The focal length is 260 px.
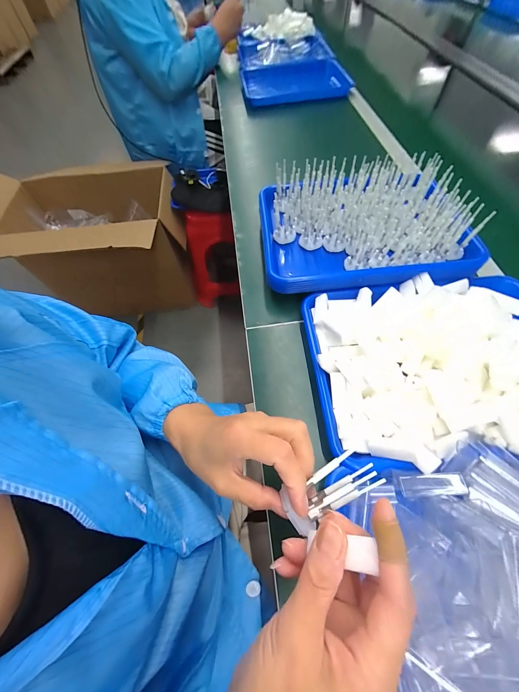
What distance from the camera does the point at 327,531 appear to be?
159 millimetres

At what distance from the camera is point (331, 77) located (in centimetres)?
89.1

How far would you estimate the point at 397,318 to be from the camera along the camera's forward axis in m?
0.325

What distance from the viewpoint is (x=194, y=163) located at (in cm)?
117.3

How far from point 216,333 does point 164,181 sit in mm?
688

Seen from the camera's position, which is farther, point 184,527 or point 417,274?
point 417,274

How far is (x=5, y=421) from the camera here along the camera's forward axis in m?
0.153

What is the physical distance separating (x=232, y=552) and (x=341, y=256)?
46.0 centimetres

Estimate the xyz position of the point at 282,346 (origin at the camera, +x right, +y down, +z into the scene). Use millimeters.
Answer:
(34, 0, 380)

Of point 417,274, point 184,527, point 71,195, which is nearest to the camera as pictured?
point 184,527

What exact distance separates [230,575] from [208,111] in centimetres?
154.6

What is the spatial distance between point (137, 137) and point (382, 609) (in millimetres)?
1525

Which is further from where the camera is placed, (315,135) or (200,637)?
(315,135)

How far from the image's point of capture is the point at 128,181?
1.038m

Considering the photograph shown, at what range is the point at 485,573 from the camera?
21.3 centimetres

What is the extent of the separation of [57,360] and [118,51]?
4.181ft

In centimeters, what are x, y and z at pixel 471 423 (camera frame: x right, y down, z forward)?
(23.0, 8.4, 27.6)

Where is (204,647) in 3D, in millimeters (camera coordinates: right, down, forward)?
(-63, 346, 292)

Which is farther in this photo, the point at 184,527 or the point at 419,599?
the point at 184,527

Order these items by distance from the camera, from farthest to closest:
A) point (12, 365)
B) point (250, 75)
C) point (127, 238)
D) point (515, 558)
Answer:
point (250, 75) → point (127, 238) → point (515, 558) → point (12, 365)

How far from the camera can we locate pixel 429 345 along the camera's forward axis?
30.5cm

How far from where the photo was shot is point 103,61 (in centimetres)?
91.9

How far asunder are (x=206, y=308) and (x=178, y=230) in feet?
1.271
